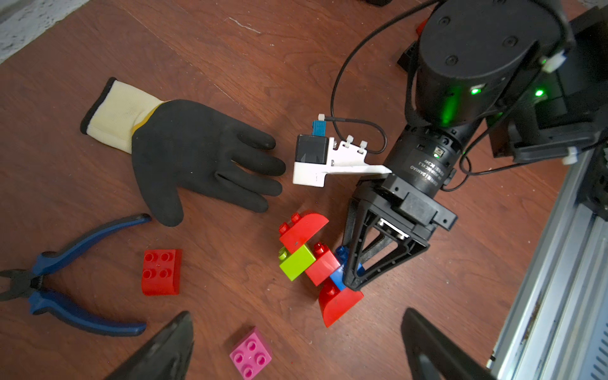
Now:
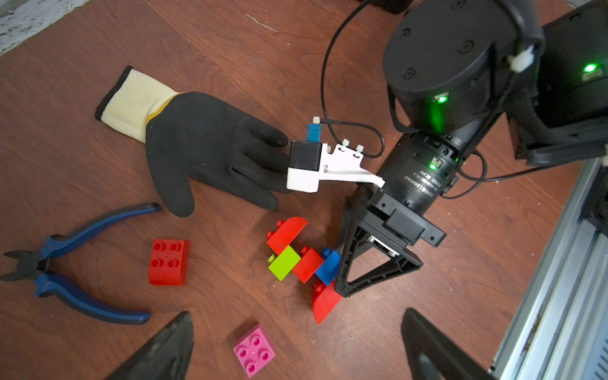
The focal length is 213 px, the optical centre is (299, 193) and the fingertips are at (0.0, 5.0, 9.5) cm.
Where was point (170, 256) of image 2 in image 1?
[162, 266]
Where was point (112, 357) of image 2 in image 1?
[110, 369]
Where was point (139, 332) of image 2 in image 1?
[135, 343]
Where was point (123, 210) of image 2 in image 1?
[114, 222]
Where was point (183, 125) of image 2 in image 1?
[169, 133]
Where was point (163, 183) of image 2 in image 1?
[151, 194]
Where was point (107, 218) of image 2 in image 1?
[99, 232]
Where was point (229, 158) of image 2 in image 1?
[215, 165]
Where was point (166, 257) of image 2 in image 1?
[158, 268]
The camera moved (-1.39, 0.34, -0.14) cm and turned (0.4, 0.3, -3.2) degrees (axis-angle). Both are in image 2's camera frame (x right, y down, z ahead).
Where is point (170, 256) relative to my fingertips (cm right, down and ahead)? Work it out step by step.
Match in image 1: (162, 266)
Lens distortion: small
With the camera's turn undone = (162, 266) rotated by (-0.4, -0.3, 3.2) degrees = (156, 260)
Disparity in x = 156 - 170 = -14 px
Pixels from centre = 156 - 299 = -143 px
Depth = (focal length × move right - pixels from centre × move ahead) / disparity = (213 × (-1.39) - (-143) × (-0.14)) / (-14) = (-296.07 - 20.02) / (-14) = -316.09 / (-14) = 22.6 cm
Right of the camera ≈ -13.7 cm
Down from the camera ≈ 6.1 cm
From the fingertips = (right, down, depth) - fingertips = (-13.7, 6.1, 22.6) - (0.0, 5.0, 9.5) = (-13.7, 1.1, 13.1) cm
Between the fingers? no
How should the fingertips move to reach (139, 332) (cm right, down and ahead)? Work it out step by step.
Match in image 1: (135, 343)
Lens distortion: small, but non-square pixels can throw off triangulation
Estimated depth ≈ 23.3 cm
Right of the camera ≈ -17.6 cm
Down from the camera ≈ 14.2 cm
From the fingertips = (right, down, depth) - fingertips = (-17.6, 14.2, 23.3) - (0.0, 5.0, 9.5) = (-17.6, 9.2, 13.8) cm
Between the fingers? no
